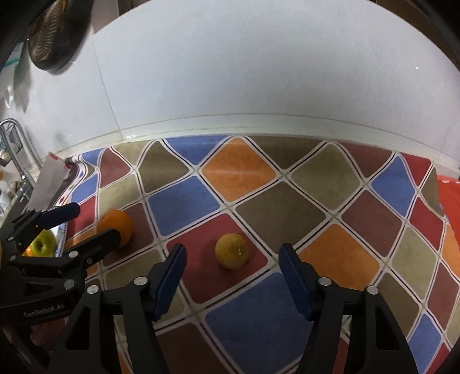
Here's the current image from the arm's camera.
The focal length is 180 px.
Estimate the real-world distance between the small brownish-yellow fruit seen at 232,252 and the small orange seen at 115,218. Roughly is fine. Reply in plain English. Straight line: 11 centimetres.
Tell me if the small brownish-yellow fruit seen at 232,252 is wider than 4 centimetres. Nope.
